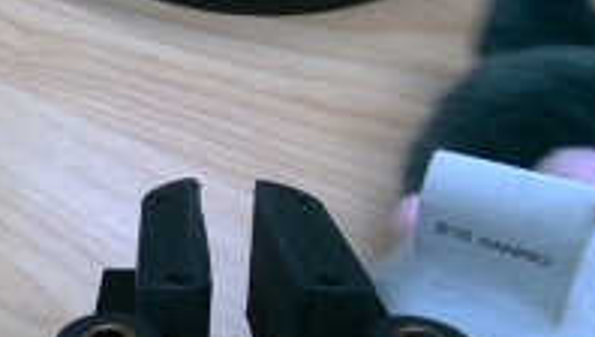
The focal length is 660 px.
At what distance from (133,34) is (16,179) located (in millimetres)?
55

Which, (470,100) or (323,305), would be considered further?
(470,100)

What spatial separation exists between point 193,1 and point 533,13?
86 mm

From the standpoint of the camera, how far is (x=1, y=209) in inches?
5.43

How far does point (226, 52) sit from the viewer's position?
178 millimetres

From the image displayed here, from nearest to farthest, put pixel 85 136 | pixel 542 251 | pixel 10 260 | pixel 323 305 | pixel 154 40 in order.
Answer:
pixel 323 305, pixel 542 251, pixel 10 260, pixel 85 136, pixel 154 40

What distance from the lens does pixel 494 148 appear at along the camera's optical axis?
12.0cm

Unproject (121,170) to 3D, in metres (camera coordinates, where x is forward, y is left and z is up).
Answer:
(0.149, 0.041, 0.000)

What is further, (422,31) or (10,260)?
(422,31)

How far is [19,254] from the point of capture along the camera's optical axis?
13.2 cm

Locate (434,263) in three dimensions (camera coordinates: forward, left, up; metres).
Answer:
(0.091, -0.018, -0.013)

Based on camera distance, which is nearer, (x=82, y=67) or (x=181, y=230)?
(x=181, y=230)

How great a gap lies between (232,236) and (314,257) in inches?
2.42

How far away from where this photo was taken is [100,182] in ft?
0.481

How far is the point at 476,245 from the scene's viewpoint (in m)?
0.088

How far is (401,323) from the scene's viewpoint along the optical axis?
7.5cm

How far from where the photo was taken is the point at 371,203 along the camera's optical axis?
6.08 inches

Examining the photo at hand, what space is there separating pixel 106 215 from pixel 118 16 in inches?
2.62

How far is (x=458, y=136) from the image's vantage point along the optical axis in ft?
0.393

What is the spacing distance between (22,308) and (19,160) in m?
0.039

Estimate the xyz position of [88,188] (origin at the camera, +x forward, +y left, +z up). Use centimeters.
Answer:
(14.5, 4.8, -0.4)

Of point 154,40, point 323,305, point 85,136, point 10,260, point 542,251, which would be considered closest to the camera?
point 323,305
